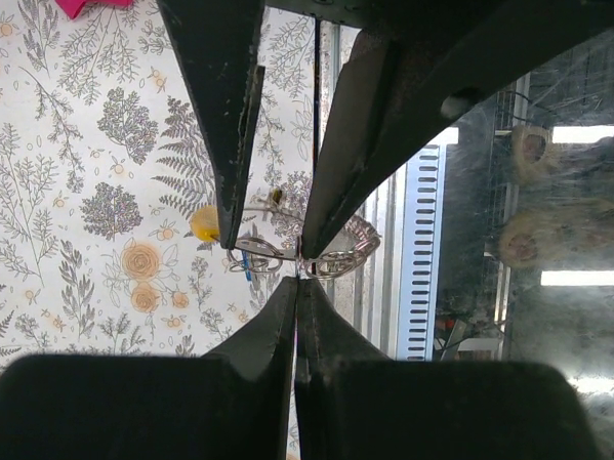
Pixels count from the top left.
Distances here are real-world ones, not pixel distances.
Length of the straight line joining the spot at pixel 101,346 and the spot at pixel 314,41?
39cm
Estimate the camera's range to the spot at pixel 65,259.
42cm
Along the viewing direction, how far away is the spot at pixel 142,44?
38cm
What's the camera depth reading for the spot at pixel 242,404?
4cm
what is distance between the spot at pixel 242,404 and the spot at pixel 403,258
40cm
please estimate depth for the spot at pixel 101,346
43cm
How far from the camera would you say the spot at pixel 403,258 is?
42cm
